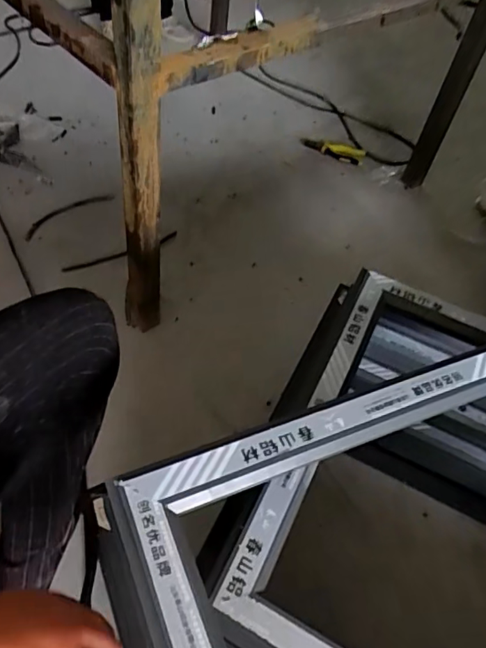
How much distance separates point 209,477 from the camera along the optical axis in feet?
1.480

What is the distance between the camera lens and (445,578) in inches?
34.53

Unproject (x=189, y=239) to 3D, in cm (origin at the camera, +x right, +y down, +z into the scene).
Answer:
(-13.7, -21.5, 127.5)

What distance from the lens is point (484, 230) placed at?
54.95 inches

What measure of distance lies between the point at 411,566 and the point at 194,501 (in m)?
0.607

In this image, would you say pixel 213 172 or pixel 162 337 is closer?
pixel 162 337

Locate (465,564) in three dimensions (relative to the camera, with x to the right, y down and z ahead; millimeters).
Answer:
(356, 389, 885)

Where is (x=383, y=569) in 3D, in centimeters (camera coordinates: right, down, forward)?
(22.8, 40.7, 89.3)

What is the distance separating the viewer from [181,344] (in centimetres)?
110.1

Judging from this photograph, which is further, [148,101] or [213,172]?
[213,172]

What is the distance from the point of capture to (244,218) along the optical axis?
1352 mm

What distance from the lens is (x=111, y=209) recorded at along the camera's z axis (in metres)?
1.316

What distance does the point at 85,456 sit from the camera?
25.35 inches

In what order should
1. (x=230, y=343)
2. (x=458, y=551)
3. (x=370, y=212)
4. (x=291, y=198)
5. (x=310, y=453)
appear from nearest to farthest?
(x=310, y=453) < (x=458, y=551) < (x=230, y=343) < (x=291, y=198) < (x=370, y=212)

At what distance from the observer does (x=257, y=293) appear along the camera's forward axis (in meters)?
1.247

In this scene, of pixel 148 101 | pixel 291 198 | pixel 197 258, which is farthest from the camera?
pixel 291 198

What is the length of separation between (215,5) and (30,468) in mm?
2220

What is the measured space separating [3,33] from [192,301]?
123.0cm

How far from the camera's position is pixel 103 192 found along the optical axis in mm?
1324

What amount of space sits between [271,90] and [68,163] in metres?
0.724

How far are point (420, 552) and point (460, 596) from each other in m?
0.080

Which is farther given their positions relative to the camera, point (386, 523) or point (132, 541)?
point (386, 523)

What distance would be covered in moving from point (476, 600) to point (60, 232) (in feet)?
3.605
